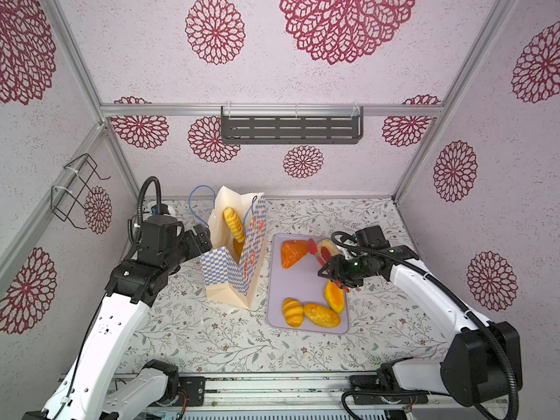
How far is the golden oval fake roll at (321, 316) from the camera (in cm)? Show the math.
True span ≈ 11.7 cm
Edges: (303, 308), (339, 324)
Span in the image = sqrt((339 - 303)^2 + (324 - 308)^2) = 39 px
Focal length ≈ 270 px
Depth = focal length * true span / span in the image = 270 * 11.7 / 39 = 81.0 cm
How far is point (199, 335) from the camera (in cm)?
85.2
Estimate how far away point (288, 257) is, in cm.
99.9
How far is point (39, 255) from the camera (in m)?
0.708
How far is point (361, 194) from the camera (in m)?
1.276
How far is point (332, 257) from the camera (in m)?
0.771
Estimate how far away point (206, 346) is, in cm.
83.3
